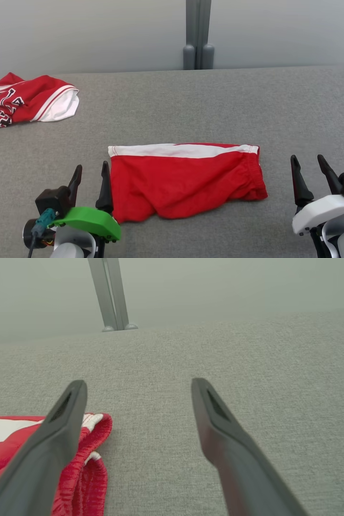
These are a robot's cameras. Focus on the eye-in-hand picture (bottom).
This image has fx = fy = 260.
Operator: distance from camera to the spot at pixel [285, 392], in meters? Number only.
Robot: 0.295
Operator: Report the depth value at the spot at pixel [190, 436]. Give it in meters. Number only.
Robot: 0.252
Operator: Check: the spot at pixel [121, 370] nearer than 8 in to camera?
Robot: no
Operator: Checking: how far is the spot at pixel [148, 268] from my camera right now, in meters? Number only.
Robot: 0.649
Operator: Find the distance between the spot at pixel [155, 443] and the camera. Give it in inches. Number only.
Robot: 9.8
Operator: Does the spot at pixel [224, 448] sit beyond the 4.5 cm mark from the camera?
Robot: yes
